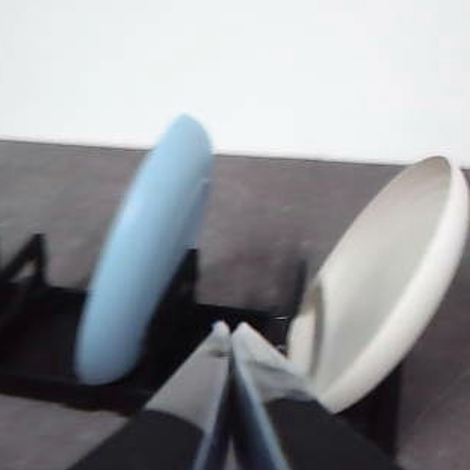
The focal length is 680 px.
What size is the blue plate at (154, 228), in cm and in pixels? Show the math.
Actual size ≈ 18.2 cm
Edge pixels: (89, 383), (200, 124)
Apparent size = √((200 - 89)² + (383 - 124)²) = 282 px
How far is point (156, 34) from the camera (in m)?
0.787
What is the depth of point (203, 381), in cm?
10.6
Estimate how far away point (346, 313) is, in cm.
44.2
